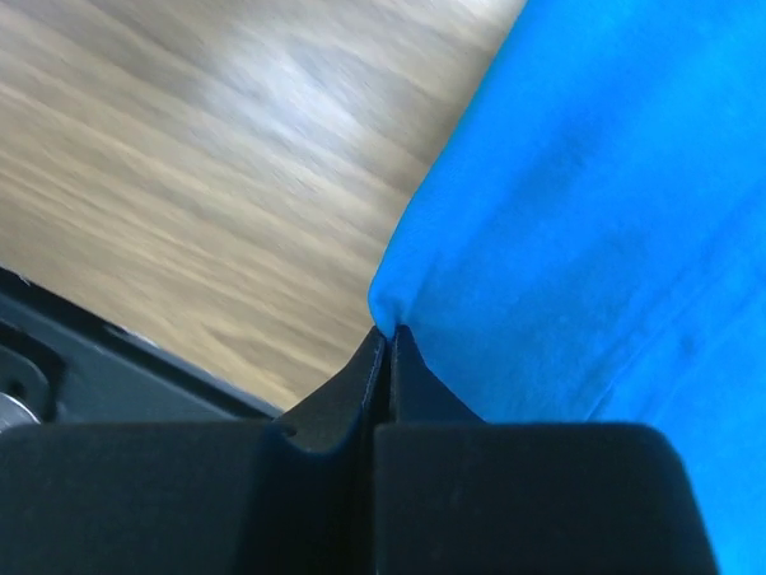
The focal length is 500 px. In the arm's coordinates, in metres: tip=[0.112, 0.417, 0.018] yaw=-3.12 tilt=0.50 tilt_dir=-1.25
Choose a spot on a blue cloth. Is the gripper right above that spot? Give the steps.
Blue cloth: pixel (601, 253)
Going straight down, the gripper lands at: (392, 331)
Offset right in the picture ≈ 0.058 m
Offset up in the picture ≈ 0.029 m
Picture right, in the arm's axes = (cos(yaw), sin(yaw)) = (cos(-3.12), sin(-3.12)) = (-1.000, -0.022)
Picture up, in the arm's axes = (-sin(yaw), cos(yaw)) = (0.022, -1.000)
Move = offset right × picture right + offset up × picture up = 0.058 × (-1.000, -0.022) + 0.029 × (0.022, -1.000) = (-0.057, -0.030) m
Goal = tip + move = (0.112, 0.417) + (-0.057, -0.030) = (0.055, 0.387) m
Distance to move = √((-0.057)² + (-0.030)²) = 0.064 m
Lined up (within 0.02 m)? 0.064 ≥ 0.02, so no
